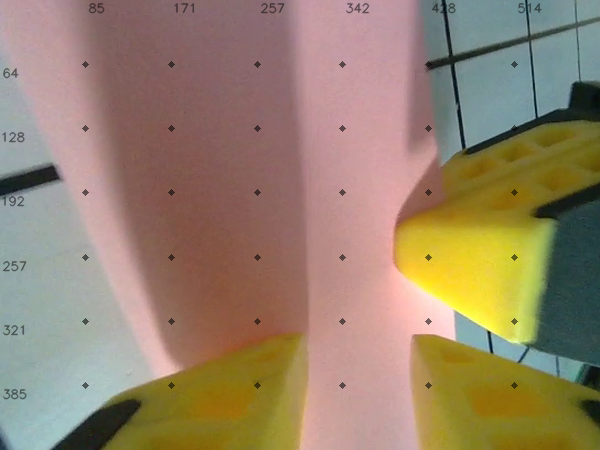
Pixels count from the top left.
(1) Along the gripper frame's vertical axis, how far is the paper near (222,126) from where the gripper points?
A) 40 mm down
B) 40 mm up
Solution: B
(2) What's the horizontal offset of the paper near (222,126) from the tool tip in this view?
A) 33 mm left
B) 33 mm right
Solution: A
